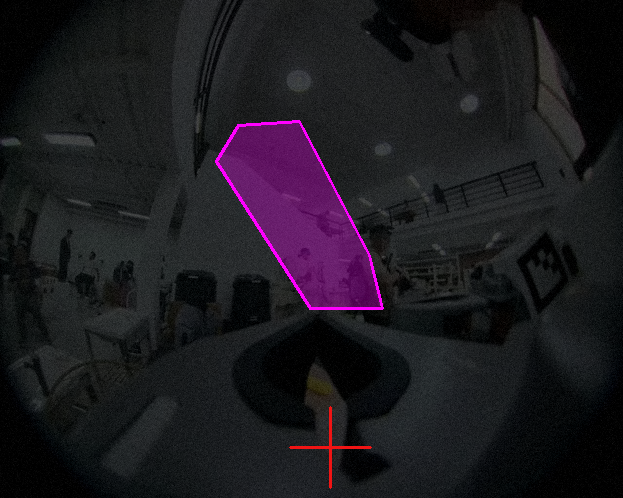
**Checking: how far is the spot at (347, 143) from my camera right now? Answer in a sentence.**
The camera is separated from the spot at (347, 143) by 4.77 metres.

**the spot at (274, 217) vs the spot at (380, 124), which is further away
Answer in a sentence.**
Comparing the spot at (380, 124) and the spot at (274, 217), the more distant object is the spot at (380, 124).

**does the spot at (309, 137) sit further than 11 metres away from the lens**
No.

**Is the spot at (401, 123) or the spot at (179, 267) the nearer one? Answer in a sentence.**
In the comparison between the spot at (401, 123) and the spot at (179, 267), the closer to the camera is the spot at (179, 267).

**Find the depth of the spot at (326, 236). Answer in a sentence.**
Measured from the camera, the spot at (326, 236) is 4.14 metres away.

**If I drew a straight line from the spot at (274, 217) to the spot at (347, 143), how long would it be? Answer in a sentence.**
Taking depth into account, the spot at (274, 217) and the spot at (347, 143) are 4.07 metres apart.

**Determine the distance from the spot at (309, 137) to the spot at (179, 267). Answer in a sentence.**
The vector from the spot at (309, 137) to the spot at (179, 267) has a length of 5.49 metres.

